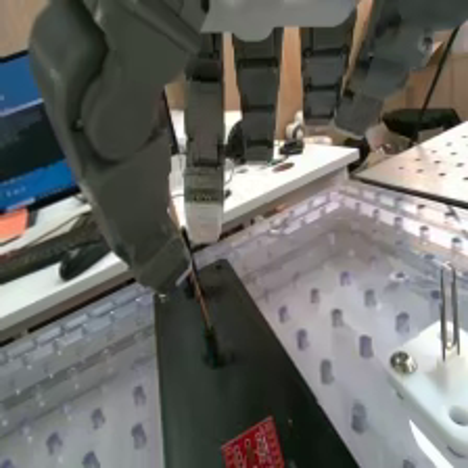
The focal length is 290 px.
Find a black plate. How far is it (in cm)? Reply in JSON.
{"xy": [249, 377], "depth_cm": 14.7}
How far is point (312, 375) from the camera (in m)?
0.149
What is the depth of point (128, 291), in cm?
29.1
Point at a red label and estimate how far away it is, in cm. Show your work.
Pixel: (253, 448)
Edges: (224, 442), (278, 442)
Apparent size = 278 - 224 = 54 px
Real size: about 1.9 cm
Distance = focal length * real size / apparent size = 290 * 1.9 / 54 = 10.2 cm
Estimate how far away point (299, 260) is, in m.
0.242
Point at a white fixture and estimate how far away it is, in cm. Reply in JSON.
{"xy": [446, 377], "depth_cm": 11.7}
